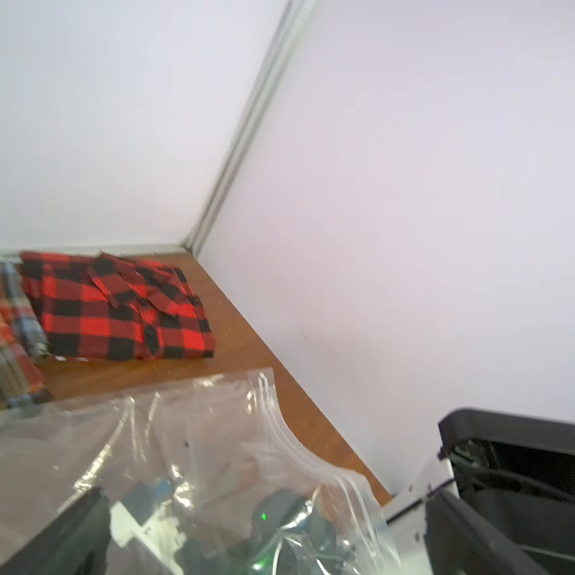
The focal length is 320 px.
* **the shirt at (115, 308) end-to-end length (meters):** 0.262
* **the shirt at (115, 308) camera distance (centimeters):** 50.1
